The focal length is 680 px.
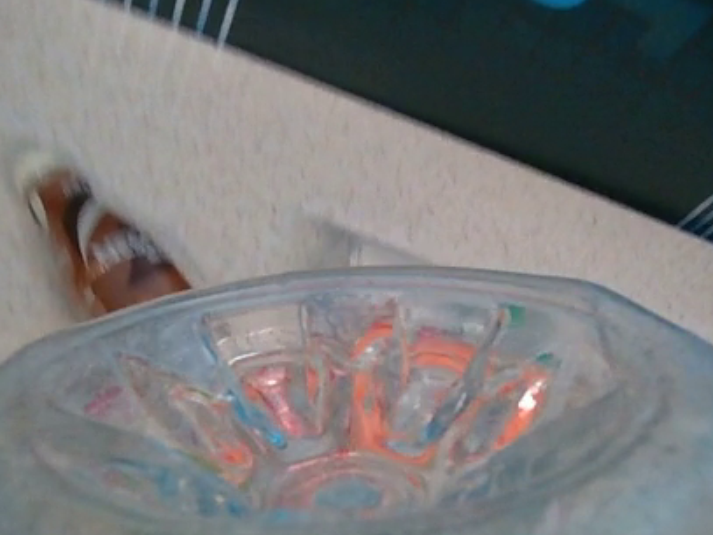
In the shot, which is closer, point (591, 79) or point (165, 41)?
point (165, 41)

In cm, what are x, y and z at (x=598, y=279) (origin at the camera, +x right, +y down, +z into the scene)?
(21.6, 1.1, 60.2)

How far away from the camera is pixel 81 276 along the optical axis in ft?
1.15

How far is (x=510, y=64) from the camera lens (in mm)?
573

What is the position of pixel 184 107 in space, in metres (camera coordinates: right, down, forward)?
(-0.124, -0.115, 0.510)

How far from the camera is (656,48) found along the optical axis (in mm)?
555

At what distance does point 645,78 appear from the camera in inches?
22.74

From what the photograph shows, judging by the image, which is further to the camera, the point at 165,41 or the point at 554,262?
the point at 554,262

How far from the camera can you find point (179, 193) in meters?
0.47

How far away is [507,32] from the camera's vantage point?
1.805ft

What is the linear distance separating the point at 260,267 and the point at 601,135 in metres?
0.36

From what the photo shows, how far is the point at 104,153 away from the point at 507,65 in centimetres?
32.6

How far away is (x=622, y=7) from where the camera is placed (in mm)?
530

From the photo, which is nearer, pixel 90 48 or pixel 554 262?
pixel 90 48

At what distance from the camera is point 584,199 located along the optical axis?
2.169 ft

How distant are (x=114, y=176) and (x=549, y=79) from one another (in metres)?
0.36

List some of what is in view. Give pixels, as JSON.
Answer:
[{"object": "clear bottle", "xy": [344, 483]}]
